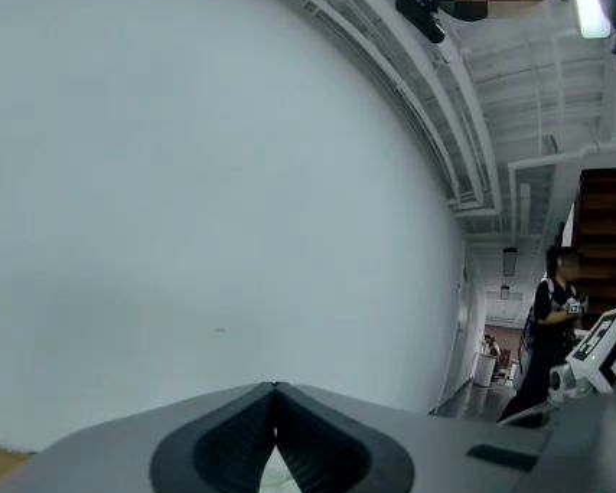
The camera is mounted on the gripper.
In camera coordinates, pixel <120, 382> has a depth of 29.8 centimetres.
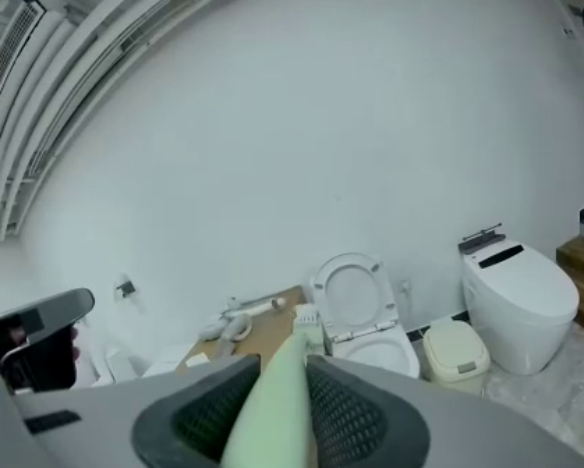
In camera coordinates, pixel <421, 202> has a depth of 104.5 centimetres.
